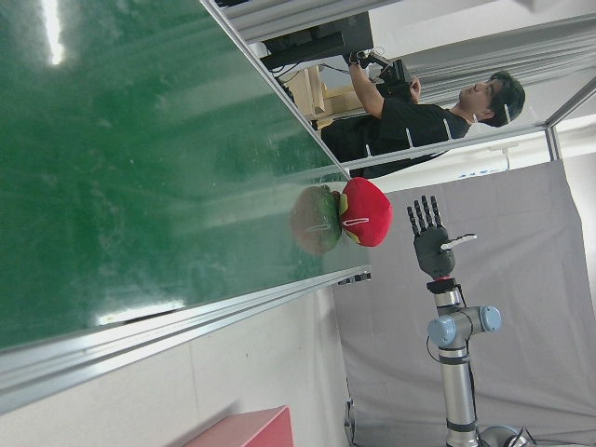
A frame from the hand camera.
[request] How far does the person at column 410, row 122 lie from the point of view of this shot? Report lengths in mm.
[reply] The camera is 1874 mm from the person at column 410, row 122.
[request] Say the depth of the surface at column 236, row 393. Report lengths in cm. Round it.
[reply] Roughly 76 cm.
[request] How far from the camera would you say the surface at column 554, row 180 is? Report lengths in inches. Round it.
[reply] Estimated at 63 in.
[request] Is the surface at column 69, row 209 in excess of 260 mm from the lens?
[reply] Nope
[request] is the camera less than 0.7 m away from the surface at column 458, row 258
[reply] Nope
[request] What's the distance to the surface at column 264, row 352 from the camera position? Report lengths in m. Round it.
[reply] Around 0.92 m.
